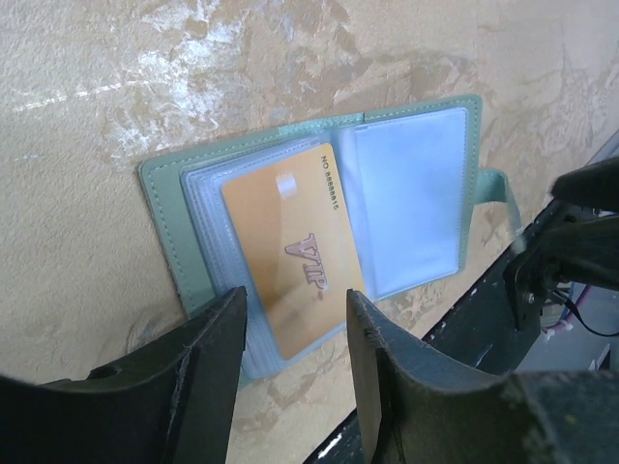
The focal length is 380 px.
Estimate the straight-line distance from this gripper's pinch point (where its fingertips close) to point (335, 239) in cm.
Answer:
3.9

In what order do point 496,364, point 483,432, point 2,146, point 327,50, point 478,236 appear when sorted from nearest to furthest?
1. point 483,432
2. point 2,146
3. point 327,50
4. point 478,236
5. point 496,364

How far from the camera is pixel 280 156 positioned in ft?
0.497

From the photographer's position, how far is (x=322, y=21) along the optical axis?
0.548ft

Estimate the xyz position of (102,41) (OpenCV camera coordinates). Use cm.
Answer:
(-6.7, -6.1, 11.7)

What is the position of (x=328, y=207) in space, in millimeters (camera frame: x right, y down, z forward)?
(6, -12, 170)

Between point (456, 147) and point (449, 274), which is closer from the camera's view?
point (456, 147)

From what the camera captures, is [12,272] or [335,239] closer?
[12,272]

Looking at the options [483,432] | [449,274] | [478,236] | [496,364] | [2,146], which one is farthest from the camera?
[496,364]

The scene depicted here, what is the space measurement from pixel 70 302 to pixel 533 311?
37.1 cm

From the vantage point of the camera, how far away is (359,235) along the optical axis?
0.185 m

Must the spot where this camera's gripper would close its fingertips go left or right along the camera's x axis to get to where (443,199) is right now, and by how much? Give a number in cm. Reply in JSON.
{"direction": "right", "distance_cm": 7.4}

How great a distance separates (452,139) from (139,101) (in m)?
0.136

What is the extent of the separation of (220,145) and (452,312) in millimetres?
213

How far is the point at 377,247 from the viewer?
193 millimetres

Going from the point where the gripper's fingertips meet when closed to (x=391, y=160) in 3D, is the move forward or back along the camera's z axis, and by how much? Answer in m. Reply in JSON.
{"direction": "forward", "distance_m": 0.030}

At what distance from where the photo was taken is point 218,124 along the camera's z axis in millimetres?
145

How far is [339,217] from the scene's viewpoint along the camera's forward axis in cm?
17.5

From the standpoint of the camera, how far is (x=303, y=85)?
0.544 feet

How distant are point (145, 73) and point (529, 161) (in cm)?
31.3

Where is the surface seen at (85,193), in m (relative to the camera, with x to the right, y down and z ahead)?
(-0.075, -0.013, 0.121)

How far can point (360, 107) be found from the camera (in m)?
0.190

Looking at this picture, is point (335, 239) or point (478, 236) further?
point (478, 236)

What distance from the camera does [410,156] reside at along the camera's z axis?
0.591 ft

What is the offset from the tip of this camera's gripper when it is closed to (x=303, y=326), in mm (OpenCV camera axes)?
(2, 17, 25)

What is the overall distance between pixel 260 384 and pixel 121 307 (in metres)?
0.077

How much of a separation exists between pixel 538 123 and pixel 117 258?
34.0cm
